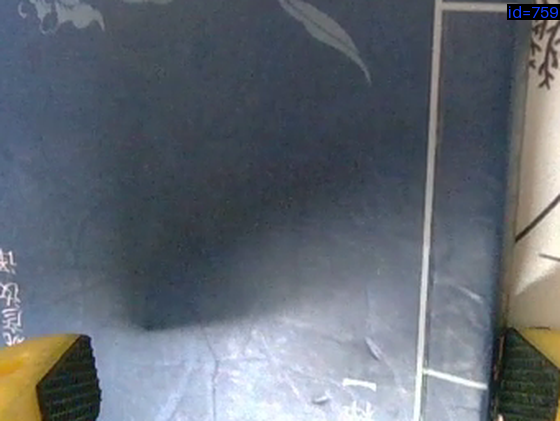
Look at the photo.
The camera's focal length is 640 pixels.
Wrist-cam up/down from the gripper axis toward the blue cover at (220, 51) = up
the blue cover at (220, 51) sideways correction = left: 0.010 m
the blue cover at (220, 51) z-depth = 0.086 m
